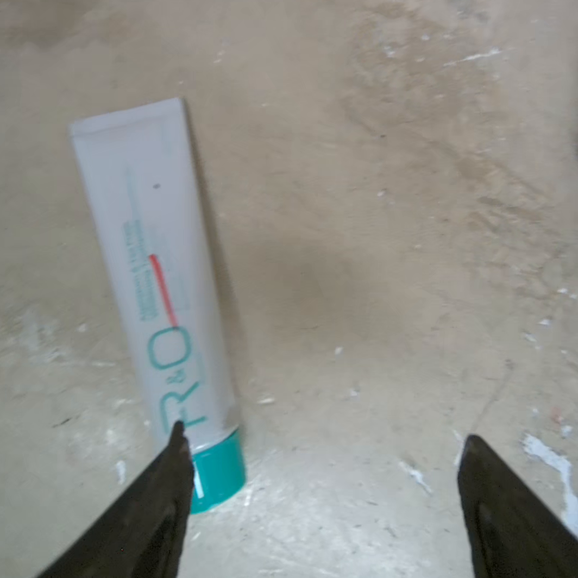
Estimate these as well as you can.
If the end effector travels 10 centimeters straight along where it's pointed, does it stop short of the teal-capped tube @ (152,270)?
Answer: nope
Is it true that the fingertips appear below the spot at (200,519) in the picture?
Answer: nope
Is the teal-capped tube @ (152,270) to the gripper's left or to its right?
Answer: left
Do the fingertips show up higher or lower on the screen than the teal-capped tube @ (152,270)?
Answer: lower
